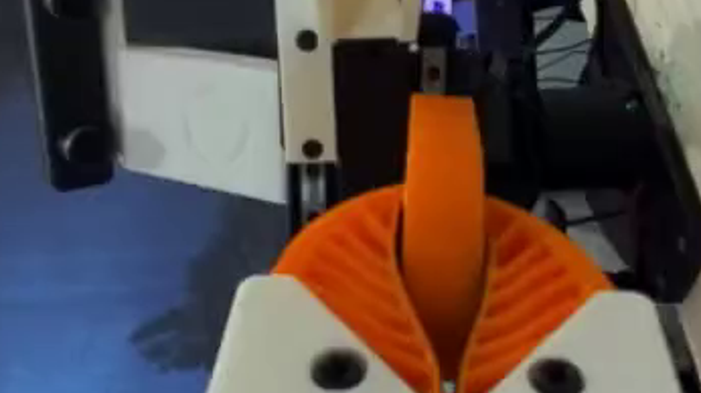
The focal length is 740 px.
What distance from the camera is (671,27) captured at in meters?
0.389

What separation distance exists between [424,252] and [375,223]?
0.014m

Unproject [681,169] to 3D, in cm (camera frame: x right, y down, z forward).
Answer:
(17.5, -1.4, 37.5)

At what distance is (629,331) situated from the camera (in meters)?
0.141

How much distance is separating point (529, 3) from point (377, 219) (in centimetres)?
66.8

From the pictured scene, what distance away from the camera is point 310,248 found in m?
0.168

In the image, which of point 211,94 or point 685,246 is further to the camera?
point 685,246

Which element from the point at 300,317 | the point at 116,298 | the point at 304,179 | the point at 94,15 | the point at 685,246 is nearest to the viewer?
the point at 300,317

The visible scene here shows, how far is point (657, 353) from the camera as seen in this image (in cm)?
13.2

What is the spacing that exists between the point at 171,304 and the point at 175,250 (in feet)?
0.612

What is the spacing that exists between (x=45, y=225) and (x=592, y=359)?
255.2 cm

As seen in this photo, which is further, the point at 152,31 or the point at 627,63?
the point at 152,31

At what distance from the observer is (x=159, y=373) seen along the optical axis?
2222 mm

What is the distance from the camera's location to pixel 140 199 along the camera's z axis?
8.297 ft

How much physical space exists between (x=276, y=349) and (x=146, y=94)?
213 millimetres

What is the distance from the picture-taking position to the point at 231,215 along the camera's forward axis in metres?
2.499

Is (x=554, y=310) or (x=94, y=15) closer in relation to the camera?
(x=554, y=310)

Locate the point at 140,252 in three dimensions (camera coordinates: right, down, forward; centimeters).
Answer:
(-65.2, 17.3, 242.8)

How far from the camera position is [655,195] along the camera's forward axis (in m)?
0.395

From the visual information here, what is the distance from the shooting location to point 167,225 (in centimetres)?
247.9

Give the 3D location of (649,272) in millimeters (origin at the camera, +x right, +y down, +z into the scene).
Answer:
(173, 44, 415)

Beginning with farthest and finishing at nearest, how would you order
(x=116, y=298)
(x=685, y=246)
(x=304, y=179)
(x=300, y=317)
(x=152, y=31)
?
(x=152, y=31) → (x=116, y=298) → (x=685, y=246) → (x=304, y=179) → (x=300, y=317)

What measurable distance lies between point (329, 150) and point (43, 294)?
229.0cm
